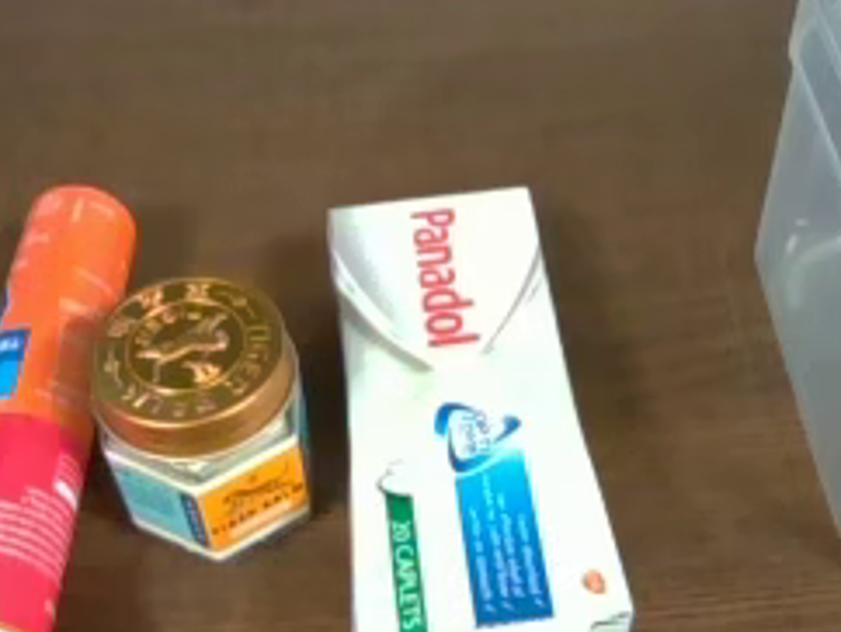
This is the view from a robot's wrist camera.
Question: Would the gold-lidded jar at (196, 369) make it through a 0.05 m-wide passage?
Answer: Yes

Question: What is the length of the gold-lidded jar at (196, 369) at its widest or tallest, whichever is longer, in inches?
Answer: Around 2.4 in

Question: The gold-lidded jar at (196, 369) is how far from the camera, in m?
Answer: Around 0.221 m

